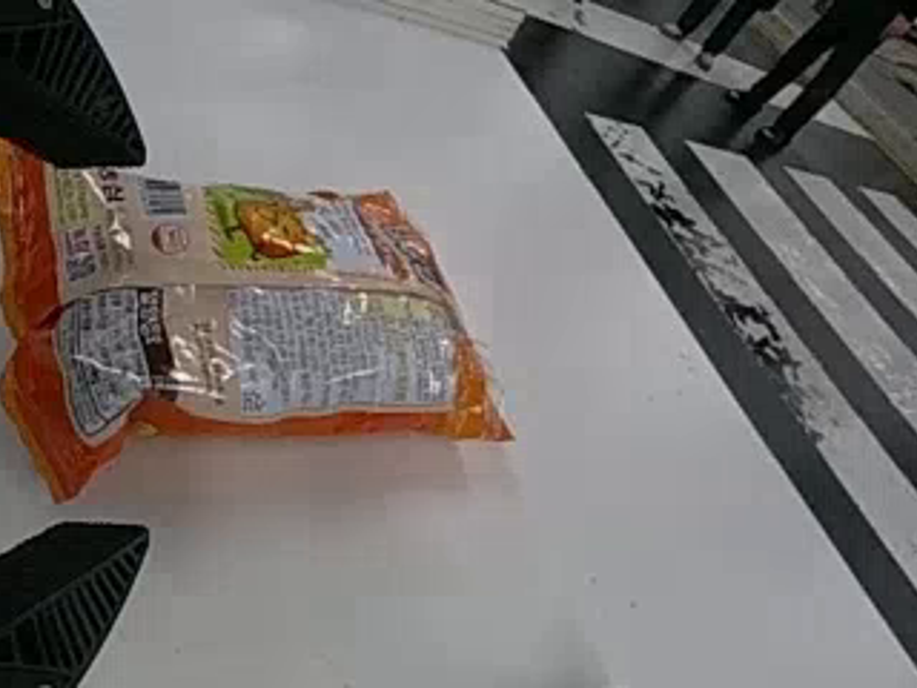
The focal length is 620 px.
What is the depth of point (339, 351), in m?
0.268
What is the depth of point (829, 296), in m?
2.736
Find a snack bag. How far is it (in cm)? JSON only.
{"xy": [224, 308], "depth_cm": 25.2}
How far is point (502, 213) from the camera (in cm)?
51.1
